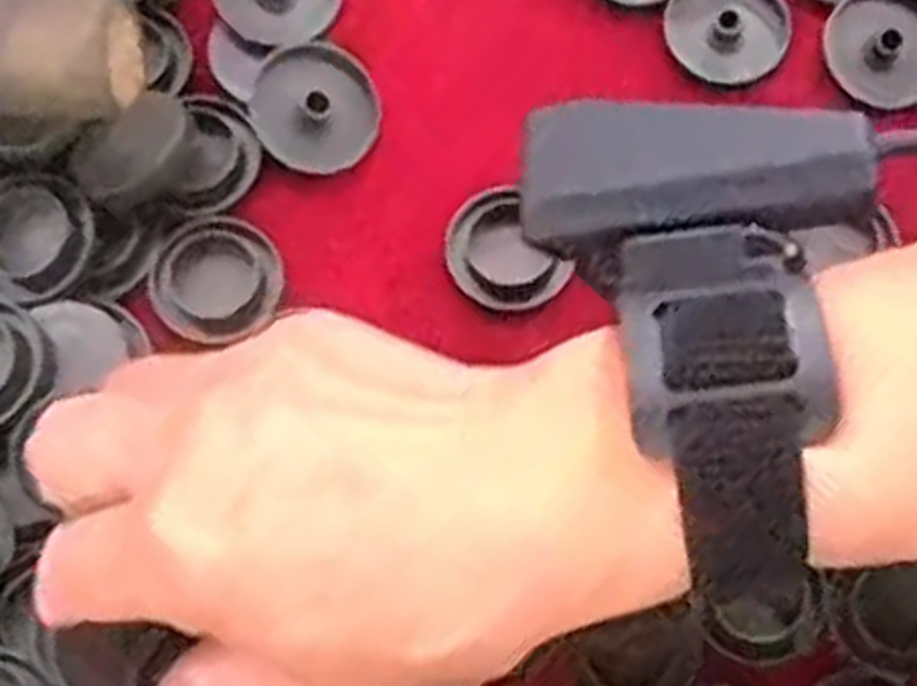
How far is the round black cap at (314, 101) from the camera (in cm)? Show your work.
Opposite edges: (317, 41), (317, 177)
Actual size: about 3.6 cm
Size in the image = 177 - 41 = 136 px
Focal length: about 1300 px
Depth = focal length * actual size / size in the image = 1300 * 3.6 / 136 = 34.4 cm
